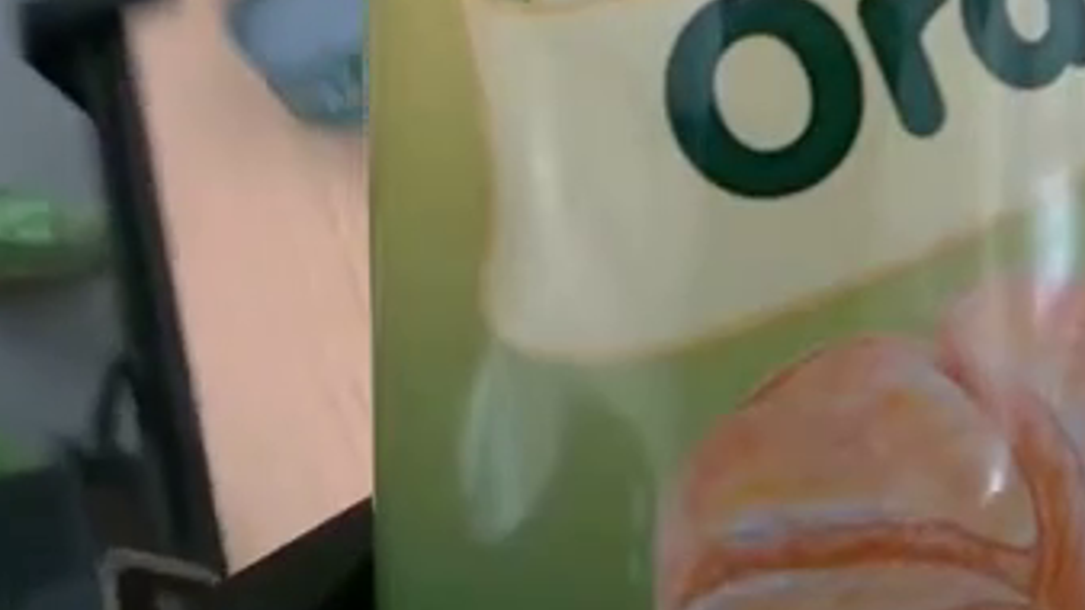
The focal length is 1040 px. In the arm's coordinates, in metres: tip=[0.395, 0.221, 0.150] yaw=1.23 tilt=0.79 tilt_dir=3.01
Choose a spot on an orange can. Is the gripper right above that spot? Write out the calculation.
Orange can: pixel (810, 325)
Where the gripper would land: (770, 508)
Error right in the picture ≈ 0.008 m
Error up in the picture ≈ -0.002 m
Picture right, in the arm's axes = (cos(yaw), sin(yaw)) = (cos(1.23), sin(1.23)) = (0.334, 0.942)
Picture up, in the arm's axes = (-sin(yaw), cos(yaw)) = (-0.942, 0.334)
Move = error right * picture right + error up * picture up = 0.008 * (0.334, 0.942) + (-0.002) * (-0.942, 0.334) = (0.005, 0.007) m
New position = tip + move = (0.395, 0.221) + (0.005, 0.007) = (0.400, 0.228) m
Length of the move = sqrt(0.005^2 + 0.007^2) = 0.009 m
Lined up (within 0.02 m)? 0.009 < 0.02, so yes
